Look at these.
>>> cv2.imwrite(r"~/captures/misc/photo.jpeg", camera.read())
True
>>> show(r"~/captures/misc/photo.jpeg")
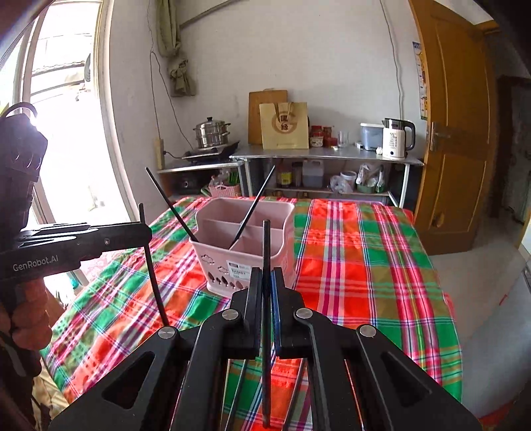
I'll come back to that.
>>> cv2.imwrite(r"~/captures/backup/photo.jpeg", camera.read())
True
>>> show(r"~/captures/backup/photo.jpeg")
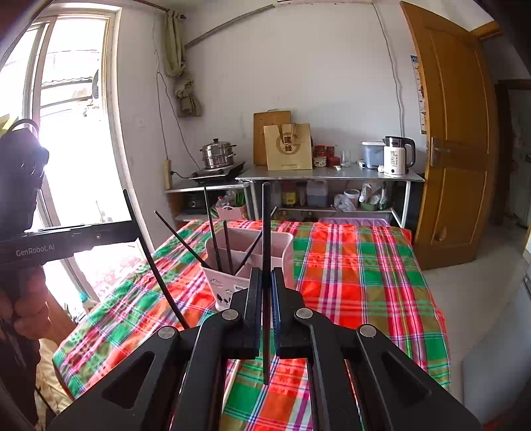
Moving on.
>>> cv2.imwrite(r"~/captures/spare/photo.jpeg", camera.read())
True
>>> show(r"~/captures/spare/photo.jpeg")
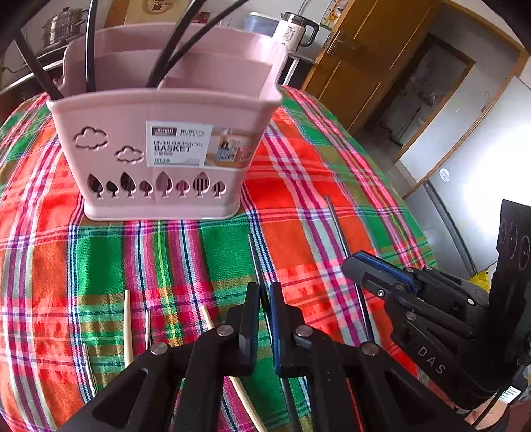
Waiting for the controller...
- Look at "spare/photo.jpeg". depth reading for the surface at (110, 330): 9.8 centimetres
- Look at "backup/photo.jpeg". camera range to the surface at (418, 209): 105.7 centimetres
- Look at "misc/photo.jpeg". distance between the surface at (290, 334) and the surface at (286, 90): 159.9 centimetres
